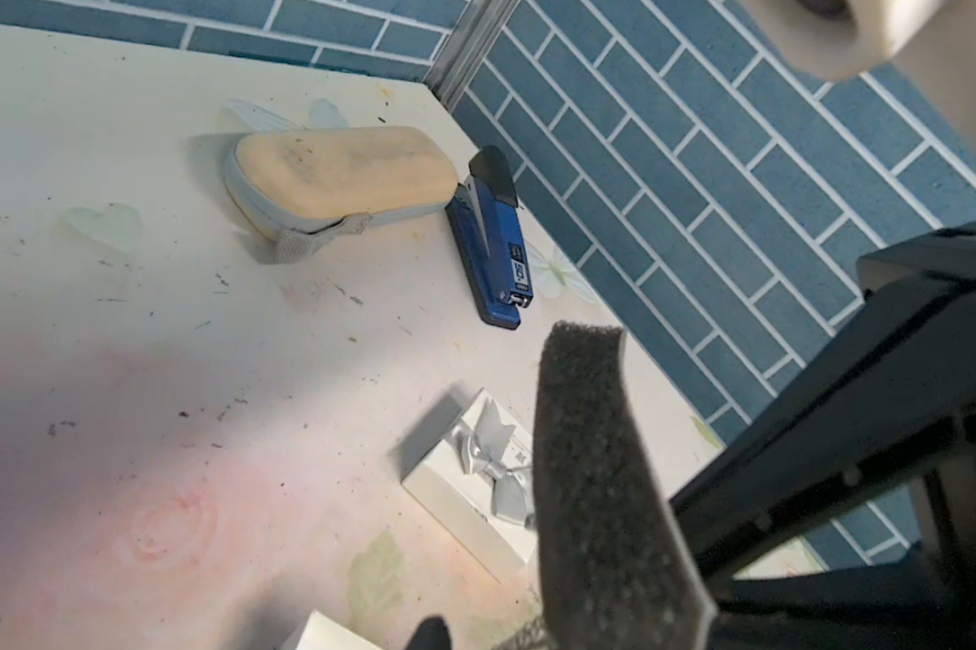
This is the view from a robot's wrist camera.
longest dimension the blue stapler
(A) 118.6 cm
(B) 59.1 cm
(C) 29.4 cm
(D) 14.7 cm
D

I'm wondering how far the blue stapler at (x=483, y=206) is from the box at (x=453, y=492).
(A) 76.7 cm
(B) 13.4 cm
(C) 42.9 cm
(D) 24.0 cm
D

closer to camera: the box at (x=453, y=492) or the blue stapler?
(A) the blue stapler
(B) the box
B

